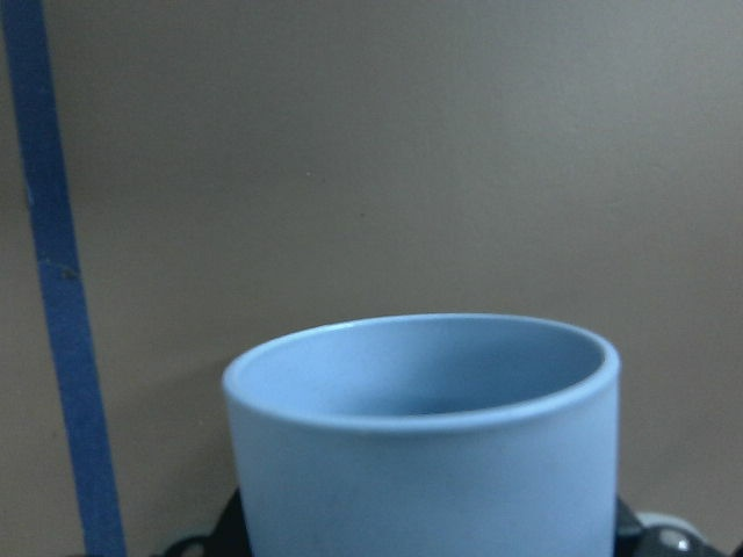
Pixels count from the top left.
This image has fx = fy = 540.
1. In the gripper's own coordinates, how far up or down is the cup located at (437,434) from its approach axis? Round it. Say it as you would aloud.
four centimetres up
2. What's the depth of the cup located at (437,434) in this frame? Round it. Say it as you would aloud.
nine centimetres
